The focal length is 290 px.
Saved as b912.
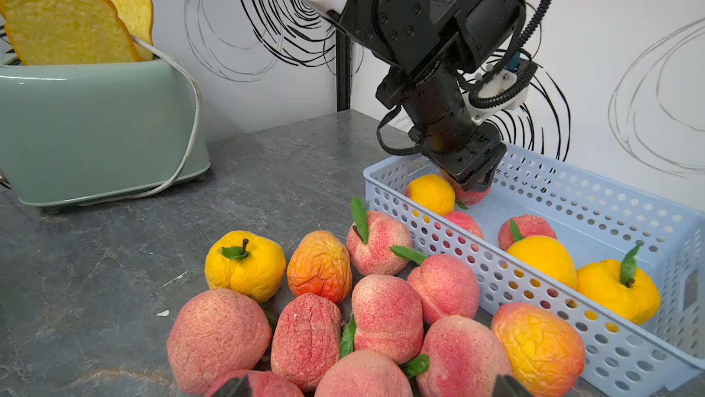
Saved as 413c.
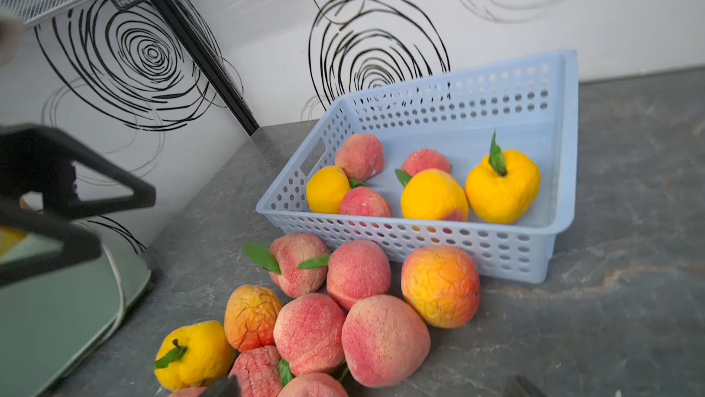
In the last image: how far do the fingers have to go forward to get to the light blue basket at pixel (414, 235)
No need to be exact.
7 inches
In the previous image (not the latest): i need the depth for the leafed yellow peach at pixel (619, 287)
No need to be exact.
11 inches
